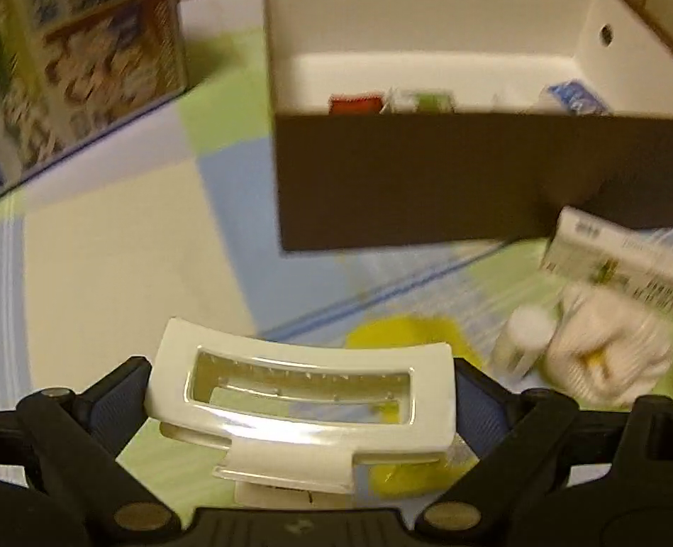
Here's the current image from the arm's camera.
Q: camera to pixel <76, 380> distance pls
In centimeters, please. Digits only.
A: 29.0
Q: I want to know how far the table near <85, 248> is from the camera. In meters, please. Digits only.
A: 0.345
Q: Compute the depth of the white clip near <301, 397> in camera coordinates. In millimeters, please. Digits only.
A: 146
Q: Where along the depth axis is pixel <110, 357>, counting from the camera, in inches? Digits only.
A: 11.9
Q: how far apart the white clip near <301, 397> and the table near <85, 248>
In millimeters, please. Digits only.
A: 266
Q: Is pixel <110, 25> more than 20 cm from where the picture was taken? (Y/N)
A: Y
